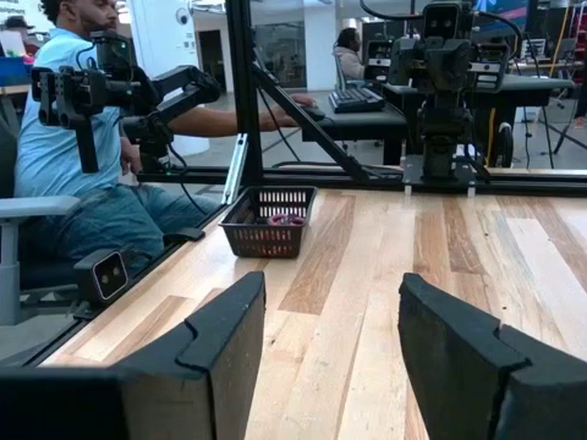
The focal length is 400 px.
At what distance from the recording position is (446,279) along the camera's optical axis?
0.453 m

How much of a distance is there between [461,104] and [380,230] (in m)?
0.268

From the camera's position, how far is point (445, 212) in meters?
0.640

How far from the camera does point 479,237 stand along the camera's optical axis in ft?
1.800

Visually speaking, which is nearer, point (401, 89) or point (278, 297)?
point (278, 297)

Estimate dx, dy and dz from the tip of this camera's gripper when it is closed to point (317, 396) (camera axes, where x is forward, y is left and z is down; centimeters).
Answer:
(19.7, -0.8, 11.7)

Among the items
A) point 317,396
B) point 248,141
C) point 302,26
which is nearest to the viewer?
point 317,396

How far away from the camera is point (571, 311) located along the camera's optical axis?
1.267 ft

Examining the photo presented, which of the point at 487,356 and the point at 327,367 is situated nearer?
the point at 487,356

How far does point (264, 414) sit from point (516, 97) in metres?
1.127

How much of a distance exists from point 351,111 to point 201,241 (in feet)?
2.655

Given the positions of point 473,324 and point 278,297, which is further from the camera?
point 278,297

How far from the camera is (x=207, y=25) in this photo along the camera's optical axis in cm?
458.6

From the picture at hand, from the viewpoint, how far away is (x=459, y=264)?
48.4 cm

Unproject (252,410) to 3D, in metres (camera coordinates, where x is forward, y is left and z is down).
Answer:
(0.296, 0.031, 0.142)

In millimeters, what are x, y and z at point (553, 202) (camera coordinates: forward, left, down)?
(654, -428, -29)

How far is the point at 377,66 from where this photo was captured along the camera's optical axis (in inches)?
22.68

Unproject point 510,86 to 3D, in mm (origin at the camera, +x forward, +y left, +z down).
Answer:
(1077, -588, -363)

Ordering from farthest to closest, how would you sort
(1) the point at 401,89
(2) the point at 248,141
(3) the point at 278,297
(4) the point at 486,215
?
(1) the point at 401,89 > (2) the point at 248,141 > (4) the point at 486,215 > (3) the point at 278,297

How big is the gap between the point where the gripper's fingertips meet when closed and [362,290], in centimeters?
34.6

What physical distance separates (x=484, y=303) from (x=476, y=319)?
0.374 metres

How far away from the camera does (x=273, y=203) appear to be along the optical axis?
645mm

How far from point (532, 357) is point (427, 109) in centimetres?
67.1

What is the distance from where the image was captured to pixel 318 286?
1.487 feet

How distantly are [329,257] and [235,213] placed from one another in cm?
14.3

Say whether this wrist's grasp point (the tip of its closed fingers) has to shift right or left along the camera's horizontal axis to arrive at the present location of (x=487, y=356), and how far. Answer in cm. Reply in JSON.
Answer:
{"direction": "right", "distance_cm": 2.1}

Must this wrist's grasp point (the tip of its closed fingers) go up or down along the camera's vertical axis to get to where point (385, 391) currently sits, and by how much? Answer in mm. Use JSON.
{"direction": "down", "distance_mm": 114}
